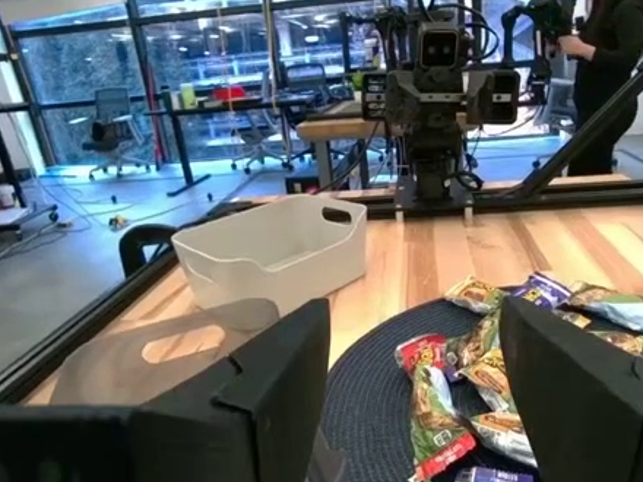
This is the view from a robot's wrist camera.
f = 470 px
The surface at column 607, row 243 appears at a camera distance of 0.568 meters.
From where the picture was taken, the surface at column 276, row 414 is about 0.069 meters away.
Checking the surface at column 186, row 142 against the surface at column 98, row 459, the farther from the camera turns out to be the surface at column 186, row 142.
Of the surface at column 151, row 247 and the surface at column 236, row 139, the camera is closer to the surface at column 151, row 247.
